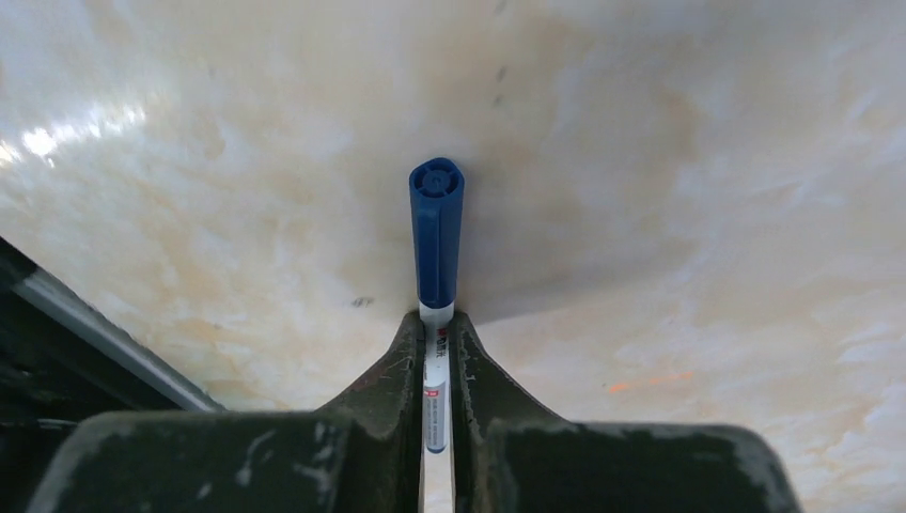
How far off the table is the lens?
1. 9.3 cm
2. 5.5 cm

1.

